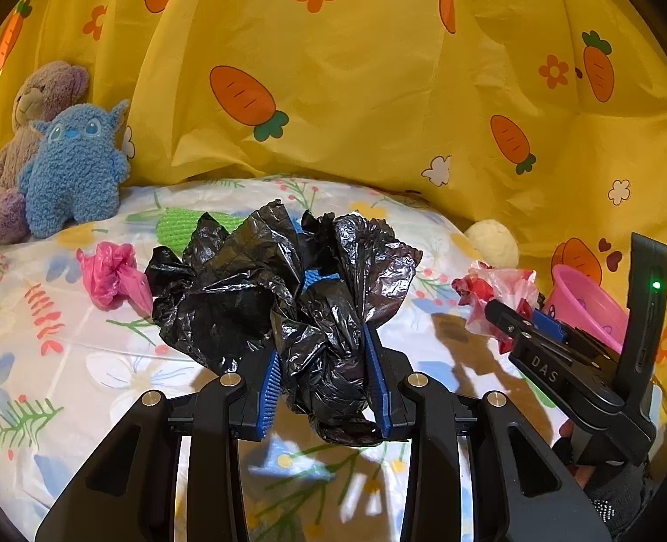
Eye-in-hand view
<question>distance from the crumpled black bag near (283, 292) to the pink bag near (111, 279)? Roughly is fine.</question>
<answer>Around 18 cm.</answer>
<question>From the viewpoint of this shot, is the pink bag near (111, 279) under 41 cm away? Answer yes or no.</question>
<answer>Yes.</answer>
<question>How far is the floral sheet near (107, 380) from where the picture was taken? Roughly is fine.</question>
<answer>Around 14 cm.</answer>
<question>Which is the more distant of point (436, 319) and the crumpled black bag near (283, 292)?</question>
<answer>Point (436, 319).</answer>
<question>Now find how far point (252, 93) is from the floral sheet near (107, 380). Roughly is fine.</question>
<answer>Around 44 cm.</answer>
<question>Tell me the distance from the viewpoint to point (478, 219). Roughly is fine.</question>
<answer>Around 55 cm.</answer>
<question>Need depth of point (507, 99) from the camera. Roughly is fine.</question>
<answer>Around 39 cm.</answer>
